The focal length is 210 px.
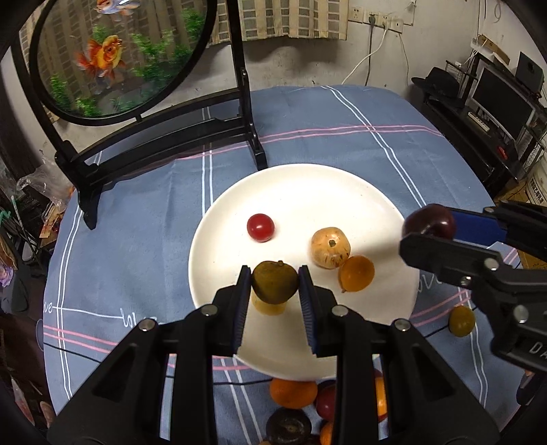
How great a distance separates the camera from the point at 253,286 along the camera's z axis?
0.384 feet

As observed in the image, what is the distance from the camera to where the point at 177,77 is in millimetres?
224

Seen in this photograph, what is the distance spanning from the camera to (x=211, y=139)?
12.99 inches

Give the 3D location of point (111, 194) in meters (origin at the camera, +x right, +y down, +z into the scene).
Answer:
(-0.315, -0.044, 0.317)

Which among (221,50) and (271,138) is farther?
(221,50)

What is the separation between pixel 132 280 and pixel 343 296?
26.5 cm

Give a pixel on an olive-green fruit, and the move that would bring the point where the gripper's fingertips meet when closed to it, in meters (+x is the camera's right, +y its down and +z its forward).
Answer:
(275, 281), offset (0.001, 0.001, -0.019)

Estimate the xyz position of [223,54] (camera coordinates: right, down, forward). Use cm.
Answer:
(-21.5, -69.3, 68.4)

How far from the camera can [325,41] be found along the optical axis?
2.235 ft

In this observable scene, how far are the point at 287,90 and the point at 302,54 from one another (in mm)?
534

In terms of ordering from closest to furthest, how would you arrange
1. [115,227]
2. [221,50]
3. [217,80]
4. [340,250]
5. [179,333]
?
[179,333] → [340,250] → [115,227] → [221,50] → [217,80]

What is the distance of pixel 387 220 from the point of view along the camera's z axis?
23.6 centimetres

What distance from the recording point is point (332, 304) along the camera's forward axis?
8.5 centimetres

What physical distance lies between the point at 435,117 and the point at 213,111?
3.522 ft

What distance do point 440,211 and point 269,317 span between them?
182mm

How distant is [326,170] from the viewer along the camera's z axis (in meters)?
0.273

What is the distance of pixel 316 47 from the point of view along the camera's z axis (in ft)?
2.325

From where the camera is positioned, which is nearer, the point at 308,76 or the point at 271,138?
the point at 271,138
